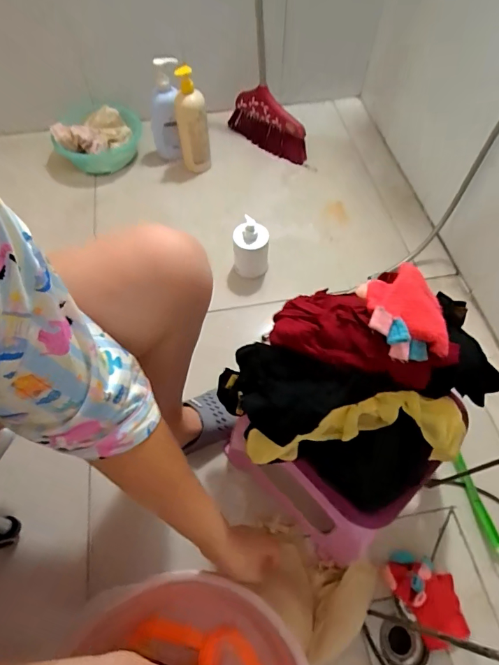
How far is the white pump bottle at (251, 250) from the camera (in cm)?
97.4
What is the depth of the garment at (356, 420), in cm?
46.9
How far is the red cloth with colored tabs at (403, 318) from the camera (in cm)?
43.9
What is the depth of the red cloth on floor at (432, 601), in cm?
66.9
